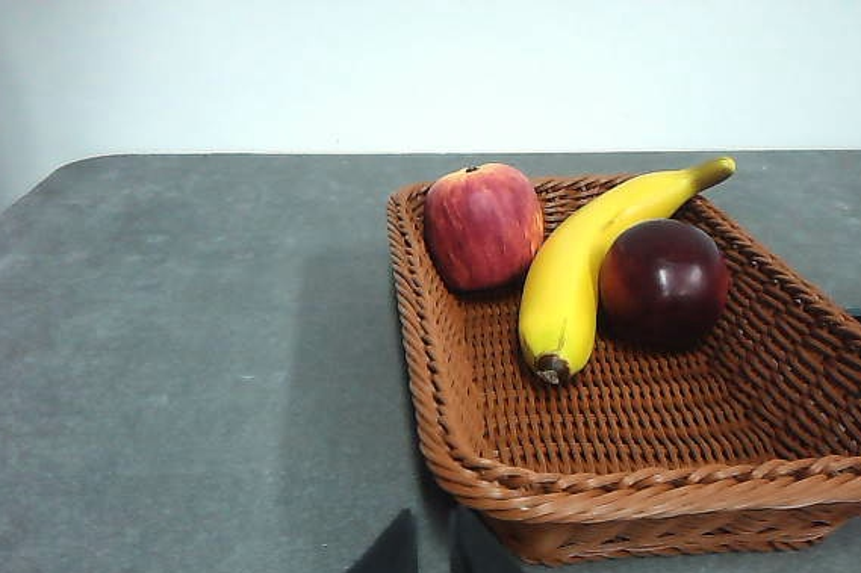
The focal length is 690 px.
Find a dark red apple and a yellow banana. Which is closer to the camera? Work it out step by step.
Dark red apple: at (481, 210), depth ≈ 38.3 cm
Yellow banana: at (560, 295), depth ≈ 34.6 cm
Depths: 34.6 < 38.3
Closer: yellow banana
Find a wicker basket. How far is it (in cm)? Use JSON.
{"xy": [754, 439], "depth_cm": 31.5}
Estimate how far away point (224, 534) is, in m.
0.27
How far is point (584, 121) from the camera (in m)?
0.71
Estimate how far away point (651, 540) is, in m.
0.25
